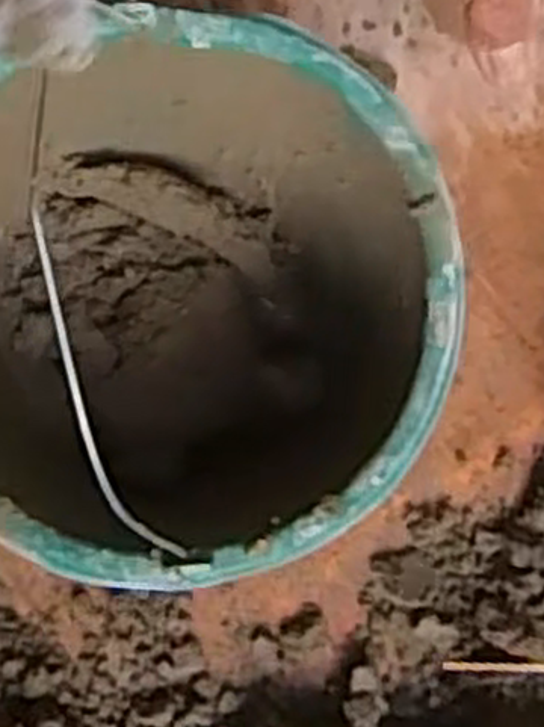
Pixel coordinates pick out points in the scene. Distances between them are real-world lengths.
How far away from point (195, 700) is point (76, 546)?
0.639ft

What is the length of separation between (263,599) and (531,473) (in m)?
0.173

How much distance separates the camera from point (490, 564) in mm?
683

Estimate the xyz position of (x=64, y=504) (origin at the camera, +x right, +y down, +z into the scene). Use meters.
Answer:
(-0.112, 0.076, 0.620)

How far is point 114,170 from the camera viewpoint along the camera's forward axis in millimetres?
626

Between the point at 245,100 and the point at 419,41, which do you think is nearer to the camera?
the point at 245,100

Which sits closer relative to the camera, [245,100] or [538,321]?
[245,100]

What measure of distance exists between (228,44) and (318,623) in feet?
1.087

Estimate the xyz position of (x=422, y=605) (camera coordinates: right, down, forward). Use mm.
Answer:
(84, 136, 676)

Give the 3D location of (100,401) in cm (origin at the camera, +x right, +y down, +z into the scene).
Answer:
(-9.5, 2.1, 63.6)

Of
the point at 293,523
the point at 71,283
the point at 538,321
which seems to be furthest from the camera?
the point at 538,321

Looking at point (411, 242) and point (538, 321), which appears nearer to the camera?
point (411, 242)

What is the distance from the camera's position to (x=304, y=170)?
0.613 m

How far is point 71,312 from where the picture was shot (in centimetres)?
64.4

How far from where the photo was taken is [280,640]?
67.3cm

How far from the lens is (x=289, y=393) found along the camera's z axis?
64.4cm

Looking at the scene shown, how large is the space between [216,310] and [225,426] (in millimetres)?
73

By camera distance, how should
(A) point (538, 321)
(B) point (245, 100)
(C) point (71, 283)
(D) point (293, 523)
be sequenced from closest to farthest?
(D) point (293, 523) < (B) point (245, 100) < (C) point (71, 283) < (A) point (538, 321)

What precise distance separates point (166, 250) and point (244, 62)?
5.85 inches

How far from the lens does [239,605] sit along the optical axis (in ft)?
2.222

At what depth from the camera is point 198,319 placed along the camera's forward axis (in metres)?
0.662

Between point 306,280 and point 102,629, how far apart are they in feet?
0.758

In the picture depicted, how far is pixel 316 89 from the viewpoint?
0.558 meters
